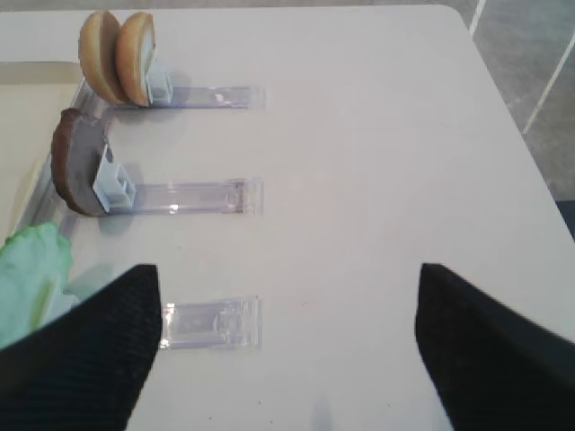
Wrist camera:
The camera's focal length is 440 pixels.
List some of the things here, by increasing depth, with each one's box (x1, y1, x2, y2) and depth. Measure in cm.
green toy lettuce: [0, 223, 73, 348]; 28.4 cm
clear plastic rail: [160, 296, 261, 349]; 33.5 cm
toy burger bun: [51, 109, 106, 216]; 34.3 cm
clear plastic rail: [109, 179, 262, 216]; 41.3 cm
toy burger bun: [78, 11, 128, 104]; 41.6 cm
toy burger bun: [116, 12, 155, 106]; 42.0 cm
clear plastic rail: [114, 86, 265, 110]; 50.5 cm
beige tray: [0, 62, 82, 236]; 50.6 cm

